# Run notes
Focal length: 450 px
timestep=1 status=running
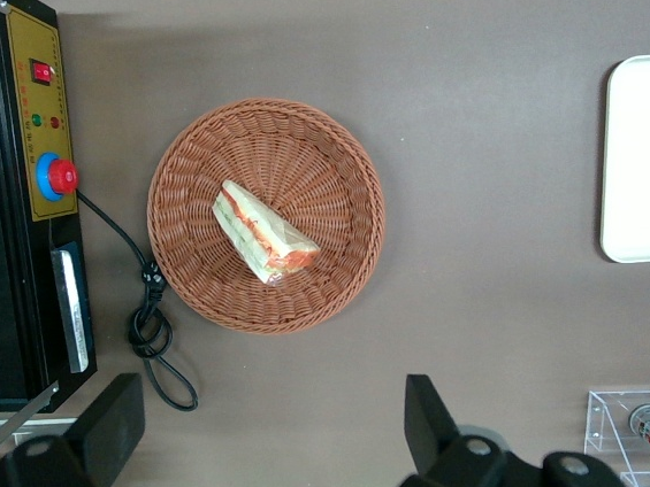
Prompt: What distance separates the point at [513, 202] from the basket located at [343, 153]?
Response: roughly 244 millimeters

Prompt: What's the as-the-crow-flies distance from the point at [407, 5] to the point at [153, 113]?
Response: Close to 352 millimeters.

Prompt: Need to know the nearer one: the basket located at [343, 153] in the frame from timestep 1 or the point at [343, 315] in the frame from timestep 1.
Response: The basket located at [343, 153] in the frame from timestep 1 is in front.

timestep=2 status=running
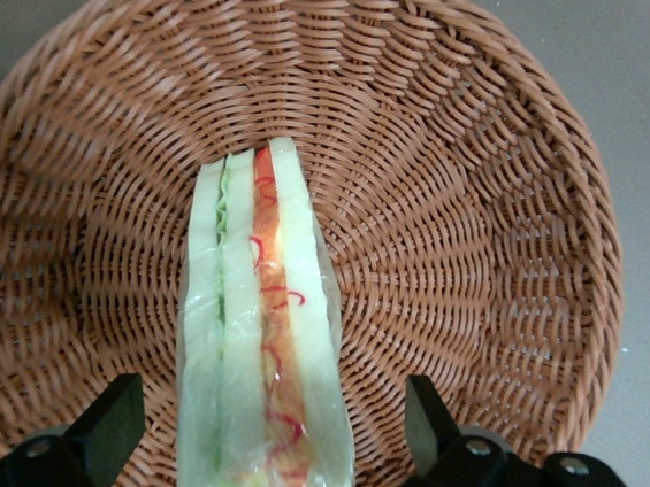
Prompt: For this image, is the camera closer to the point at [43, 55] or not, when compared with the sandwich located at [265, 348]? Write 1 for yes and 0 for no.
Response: 0

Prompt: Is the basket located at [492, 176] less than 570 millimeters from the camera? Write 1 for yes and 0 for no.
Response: 1

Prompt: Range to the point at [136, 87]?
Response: I'd say 202 millimeters.

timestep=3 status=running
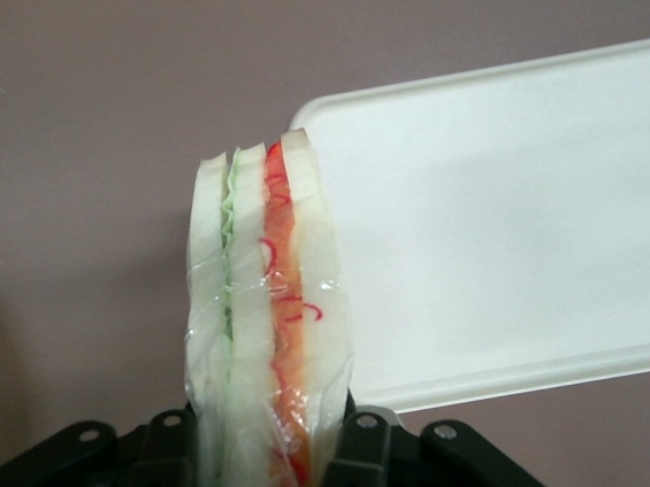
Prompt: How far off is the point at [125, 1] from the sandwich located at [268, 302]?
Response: Roughly 320 millimeters.

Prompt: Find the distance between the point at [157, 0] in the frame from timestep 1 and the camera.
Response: I'd estimate 550 millimeters.

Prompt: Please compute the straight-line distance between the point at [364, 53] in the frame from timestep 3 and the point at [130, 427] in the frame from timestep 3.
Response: ~369 millimeters

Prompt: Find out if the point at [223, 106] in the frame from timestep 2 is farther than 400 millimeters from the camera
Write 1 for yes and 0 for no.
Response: 0

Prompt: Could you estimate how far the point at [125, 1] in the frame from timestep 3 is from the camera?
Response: Maybe 336 millimeters.

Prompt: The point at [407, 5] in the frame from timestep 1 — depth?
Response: Looks like 555 millimeters.

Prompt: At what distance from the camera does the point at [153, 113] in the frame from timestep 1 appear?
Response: Around 574 millimeters.

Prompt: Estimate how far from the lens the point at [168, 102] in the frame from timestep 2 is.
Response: I'd estimate 217 millimeters.

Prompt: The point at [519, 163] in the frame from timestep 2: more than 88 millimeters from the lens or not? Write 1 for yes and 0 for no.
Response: 1

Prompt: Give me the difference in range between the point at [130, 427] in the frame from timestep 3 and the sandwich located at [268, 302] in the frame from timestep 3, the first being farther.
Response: My estimate is 249 millimeters.

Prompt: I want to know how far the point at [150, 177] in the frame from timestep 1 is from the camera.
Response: The camera is 589 millimeters from the point at [150, 177] in the frame from timestep 1.

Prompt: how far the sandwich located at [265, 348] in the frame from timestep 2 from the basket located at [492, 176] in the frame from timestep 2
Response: Looks like 152 millimeters.

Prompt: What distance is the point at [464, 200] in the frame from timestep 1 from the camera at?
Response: Approximately 600 millimeters.

